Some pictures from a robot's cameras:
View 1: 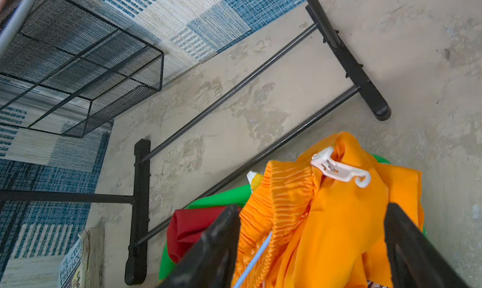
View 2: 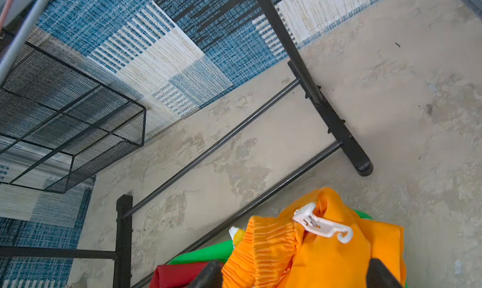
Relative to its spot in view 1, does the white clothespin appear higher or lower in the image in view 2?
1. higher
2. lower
2
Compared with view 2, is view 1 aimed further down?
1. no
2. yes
2
